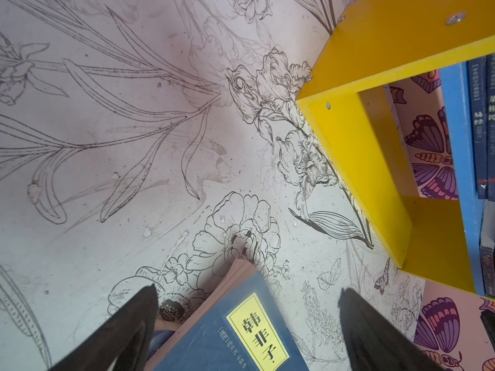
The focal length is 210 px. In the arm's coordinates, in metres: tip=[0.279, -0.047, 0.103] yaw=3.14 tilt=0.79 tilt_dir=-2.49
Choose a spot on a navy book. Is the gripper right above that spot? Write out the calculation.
Navy book: at (239, 338)
Where the gripper would land: (169, 247)
Error right in the image ≈ 0.050 m
Error up in the image ≈ -0.079 m
Image right, in the arm's axes = (cos(yaw), sin(yaw)) = (cos(3.14), sin(3.14)) = (-1.000, 0.002)
Image up, in the arm's axes = (-sin(yaw), cos(yaw)) = (-0.002, -1.000)
Move = error right × image right + error up × image up = 0.050 × (-1.000, 0.002) + (-0.079) × (-0.002, -1.000) = (-0.050, 0.079) m
New position = tip + move = (0.279, -0.047) + (-0.050, 0.079) = (0.229, 0.032) m
Distance to move = √((-0.050)² + 0.079²) = 0.093 m
Lined up (within 0.02 m)? 0.093 ≥ 0.02, so no
